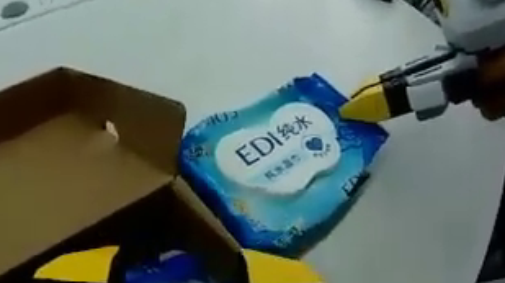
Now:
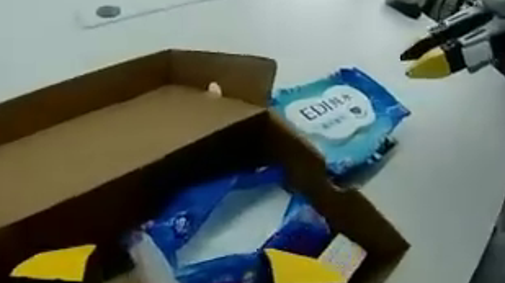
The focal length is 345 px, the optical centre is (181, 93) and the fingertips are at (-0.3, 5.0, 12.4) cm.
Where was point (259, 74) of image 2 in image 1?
[163, 123]
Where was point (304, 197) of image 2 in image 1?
out of view
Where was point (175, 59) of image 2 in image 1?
[69, 82]
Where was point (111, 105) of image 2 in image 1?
[4, 142]
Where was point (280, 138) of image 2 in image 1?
[190, 220]
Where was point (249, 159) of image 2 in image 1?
[154, 239]
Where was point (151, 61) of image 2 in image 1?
[42, 83]
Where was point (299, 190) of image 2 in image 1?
out of view
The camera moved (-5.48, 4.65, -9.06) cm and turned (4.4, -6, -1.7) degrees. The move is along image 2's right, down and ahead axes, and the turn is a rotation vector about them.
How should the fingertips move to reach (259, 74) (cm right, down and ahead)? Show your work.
In image 1: (163, 123)
Lens distortion: small
Without the rotation = (163, 123) rotated by (-4.4, 6, 1.7) degrees = (198, 150)
Disparity in y = 150 - 74 = 76 px
Pixels from centre = 150 - 93 = 57 px
Depth = (focal length × move down - pixels from centre × move ahead) / disparity = (345 × 4.65 - 57 × (-9.06)) / 76 = (1604.25 - (-516.42)) / 76 = 2120.67 / 76 = 27.9 cm
Right of the camera = (x - centre x) × depth / focal length = (259 - 181) × 27.9 / 345 = 6.3 cm
Down from the camera = (y - centre y) × depth / focal length = (74 - 93) × 27.9 / 345 = -1.5 cm
Offset = (right, down, depth) - fingertips = (6.3, -1.5, 27.9) - (-0.3, 5.0, 12.4) = (6.6, -6.5, 15.5) cm
Is that point where the fingertips would close? no
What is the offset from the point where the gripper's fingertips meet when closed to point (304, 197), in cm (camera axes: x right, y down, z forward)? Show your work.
In image 1: out of view, so can't triangulate
Depth by eye ≈ 24.3 cm
Right of the camera ≈ 9.4 cm
Down from the camera ≈ 7.9 cm
Offset = (right, down, depth) - fingertips = (9.4, 7.9, 24.3) - (-0.3, 5.0, 12.4) = (9.7, 2.9, 11.9) cm
Is that point where the fingertips would close? no
